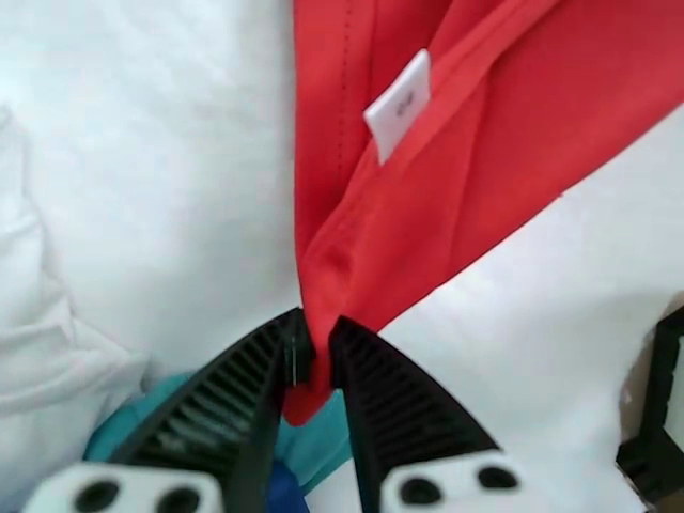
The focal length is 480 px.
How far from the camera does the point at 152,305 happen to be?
6.31 inches

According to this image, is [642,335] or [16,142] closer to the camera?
[16,142]

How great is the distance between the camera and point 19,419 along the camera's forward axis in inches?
4.65

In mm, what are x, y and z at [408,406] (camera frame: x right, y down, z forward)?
(13, 29, 94)

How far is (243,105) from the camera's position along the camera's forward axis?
0.136 metres

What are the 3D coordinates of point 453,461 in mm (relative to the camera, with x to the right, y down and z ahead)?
(18, 33, 78)

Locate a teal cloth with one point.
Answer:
(129, 429)

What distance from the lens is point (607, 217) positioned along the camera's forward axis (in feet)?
0.524

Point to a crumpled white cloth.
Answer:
(43, 322)

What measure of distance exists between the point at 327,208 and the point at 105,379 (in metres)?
0.079

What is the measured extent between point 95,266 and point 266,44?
0.283 ft

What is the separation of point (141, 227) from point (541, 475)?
0.190m

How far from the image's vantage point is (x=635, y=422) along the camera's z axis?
0.202 m

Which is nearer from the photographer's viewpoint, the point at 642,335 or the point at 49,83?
the point at 49,83

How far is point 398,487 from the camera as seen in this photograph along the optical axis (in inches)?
2.84

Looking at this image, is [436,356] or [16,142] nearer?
[16,142]

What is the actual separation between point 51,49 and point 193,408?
0.102 meters

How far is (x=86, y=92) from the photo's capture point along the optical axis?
13.1 cm

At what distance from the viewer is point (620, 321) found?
17.8 cm
